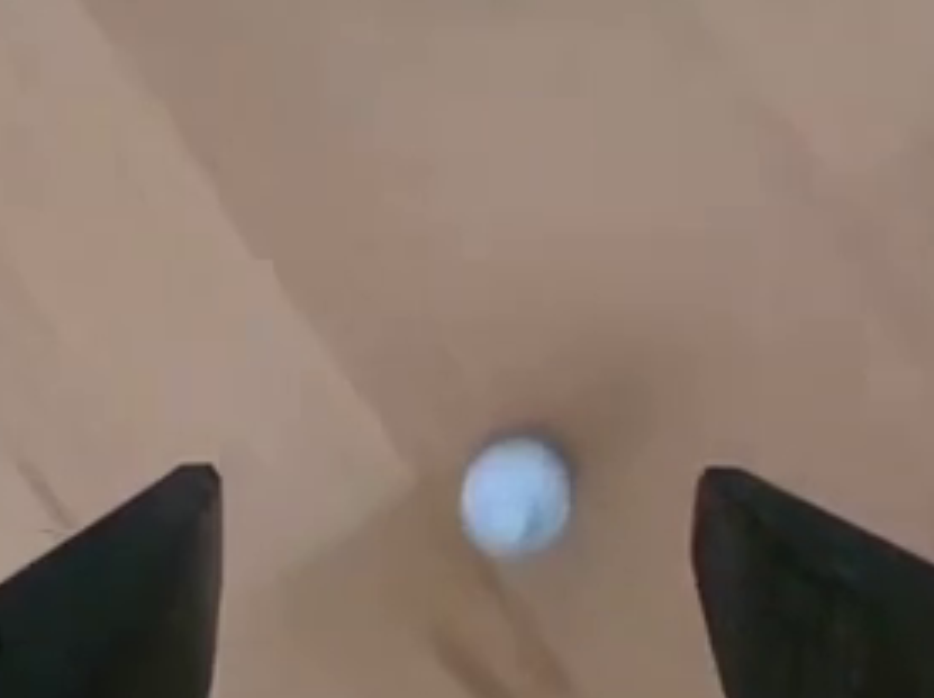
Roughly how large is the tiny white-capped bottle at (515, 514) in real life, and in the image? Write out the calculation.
Real size ≈ 2.1 cm
Endpoints: (515, 436), (515, 558)
Apparent size = 558 - 436 = 122 px
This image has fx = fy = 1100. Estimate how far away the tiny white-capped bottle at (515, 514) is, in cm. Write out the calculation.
Depth = focal length × real size / apparent size = 1100 × 2.1 / 122 = 18.9 cm
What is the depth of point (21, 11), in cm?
22.9
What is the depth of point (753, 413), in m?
0.204
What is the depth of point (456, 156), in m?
0.213
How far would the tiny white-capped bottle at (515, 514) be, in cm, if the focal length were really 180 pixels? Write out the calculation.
Depth = focal length × real size / apparent size = 180 × 2.1 / 122 = 3.1 cm
